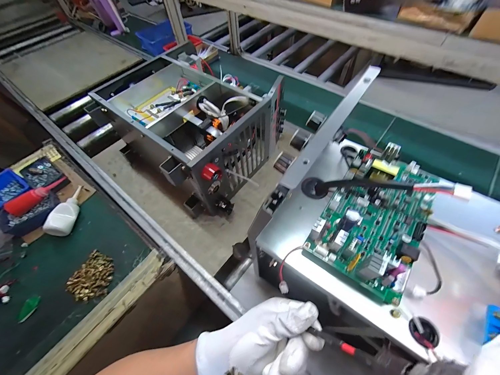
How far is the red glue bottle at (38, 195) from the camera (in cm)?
66.4
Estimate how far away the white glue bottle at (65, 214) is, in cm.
66.4
